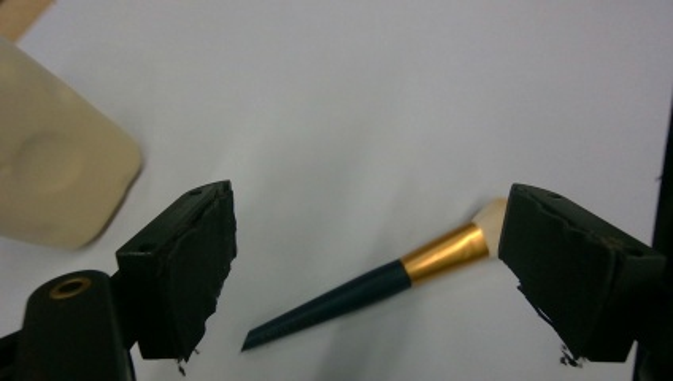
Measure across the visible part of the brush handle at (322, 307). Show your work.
Physical size ≈ 9.4 cm
Edges: (246, 339), (405, 273)
Size in the image = √((405 - 246)² + (339 - 273)²) = 172 px
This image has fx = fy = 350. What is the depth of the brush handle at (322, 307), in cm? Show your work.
Distance from the camera = focal length × physical size / size in the image = 350 × 9.4 / 172 = 19.1 cm
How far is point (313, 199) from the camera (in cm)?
22.2
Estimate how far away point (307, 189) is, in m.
0.225
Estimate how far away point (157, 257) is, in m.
0.064
